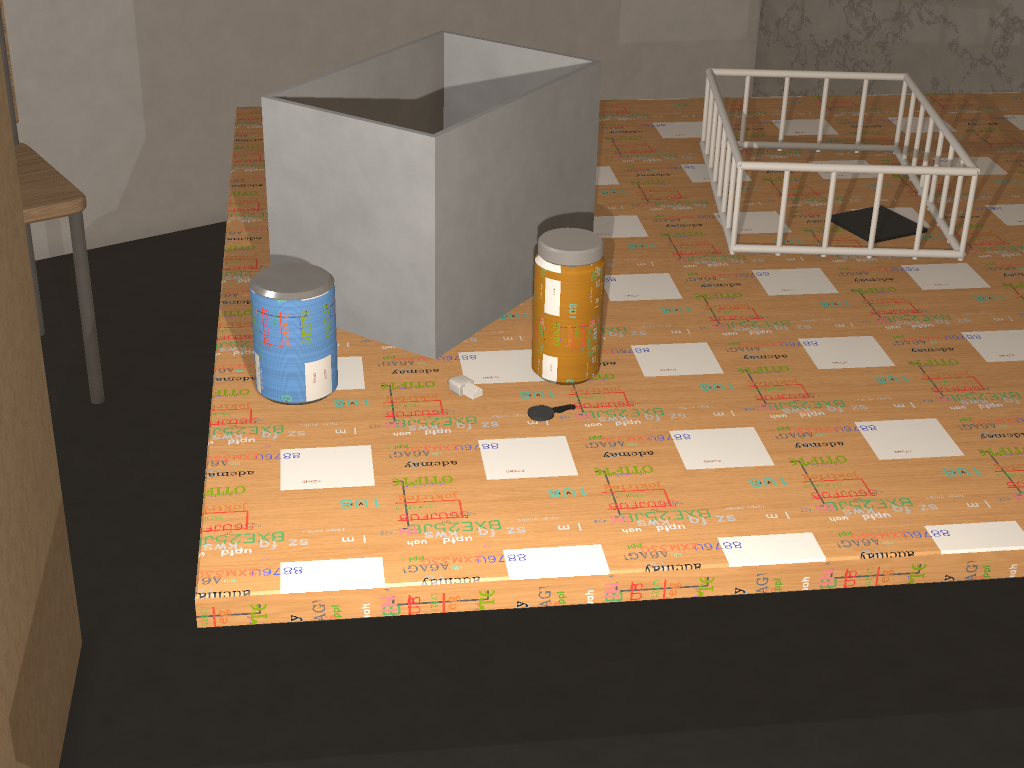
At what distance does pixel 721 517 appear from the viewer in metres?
1.21

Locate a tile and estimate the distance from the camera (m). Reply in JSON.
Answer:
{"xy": [886, 224], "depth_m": 1.766}

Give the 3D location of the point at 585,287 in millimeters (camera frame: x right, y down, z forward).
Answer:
(66, -86, 1355)

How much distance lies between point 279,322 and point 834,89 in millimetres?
3753

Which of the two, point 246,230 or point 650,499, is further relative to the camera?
point 246,230

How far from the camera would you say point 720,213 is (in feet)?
5.82

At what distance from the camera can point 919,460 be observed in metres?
1.30

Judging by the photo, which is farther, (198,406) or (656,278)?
(198,406)

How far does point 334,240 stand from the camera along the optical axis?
57.33 inches

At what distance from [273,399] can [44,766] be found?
1039 millimetres

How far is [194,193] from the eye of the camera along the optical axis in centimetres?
406.5

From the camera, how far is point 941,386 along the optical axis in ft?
4.66

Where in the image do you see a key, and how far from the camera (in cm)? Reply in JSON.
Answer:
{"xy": [547, 411], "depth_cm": 135.3}

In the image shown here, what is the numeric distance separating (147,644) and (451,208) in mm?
1373

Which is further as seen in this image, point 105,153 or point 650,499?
point 105,153

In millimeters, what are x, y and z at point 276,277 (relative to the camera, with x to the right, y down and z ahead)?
(-207, -94, 1337)

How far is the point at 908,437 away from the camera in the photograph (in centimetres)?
133.3

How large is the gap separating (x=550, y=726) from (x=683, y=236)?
0.94 metres

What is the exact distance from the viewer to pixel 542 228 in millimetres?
1556
